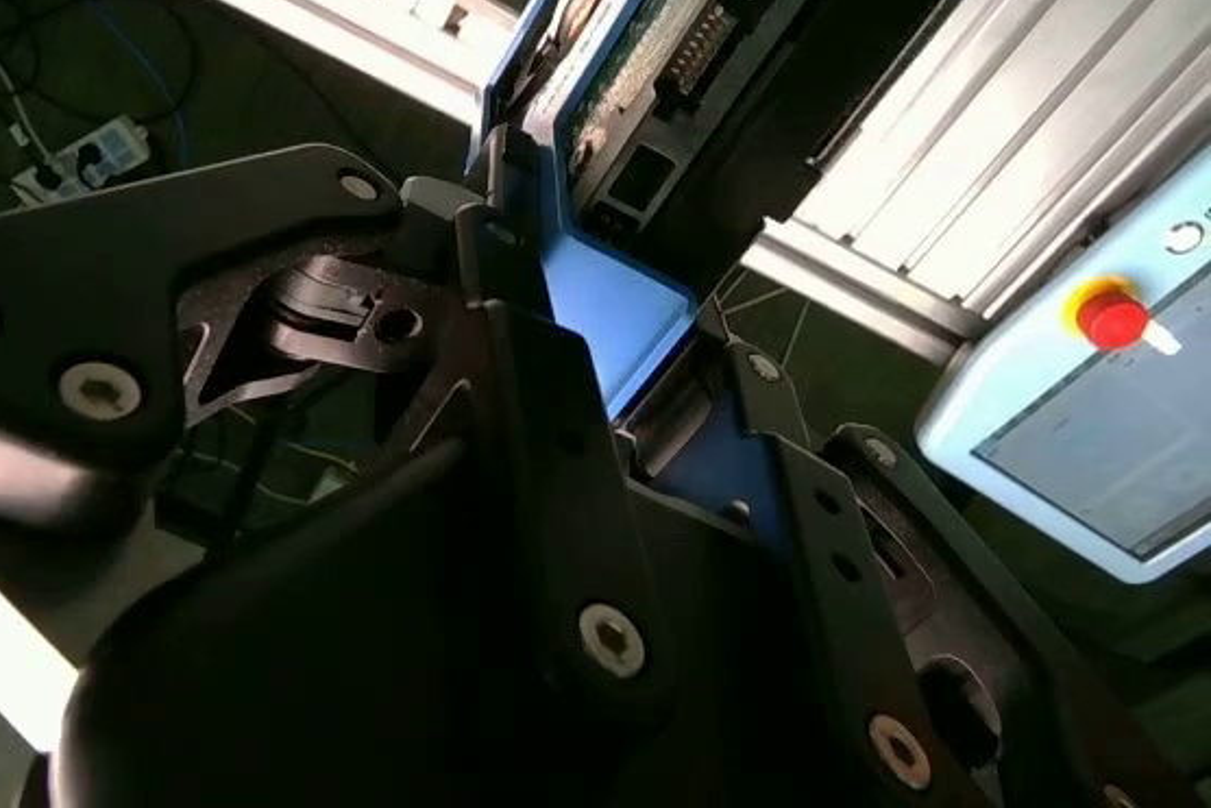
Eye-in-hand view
| the red button at pixel x=1111, y=319 width across | 3.2 cm |
| the red button at pixel x=1111, y=319 depth | 42.7 cm |
